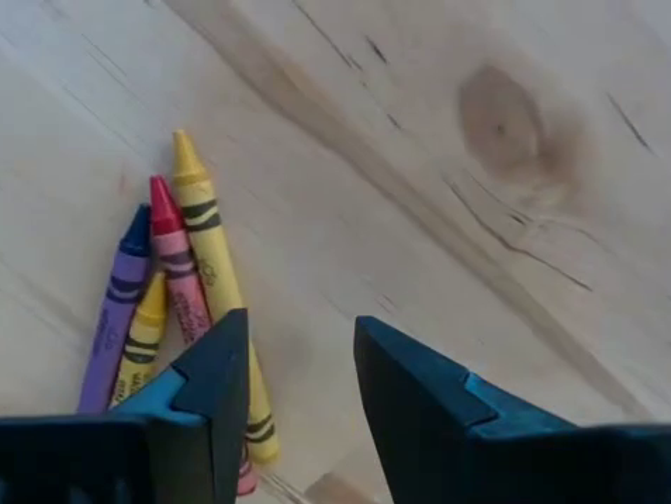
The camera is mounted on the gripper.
the yellow crayon seen at column 194, row 189 observed depth	109 millimetres.
range to the red crayon seen at column 169, row 232 from gripper tips	42 millimetres.
gripper-frame in-plane end effector move to the yellow crayon seen at column 194, row 189	28 millimetres left, 32 millimetres up.
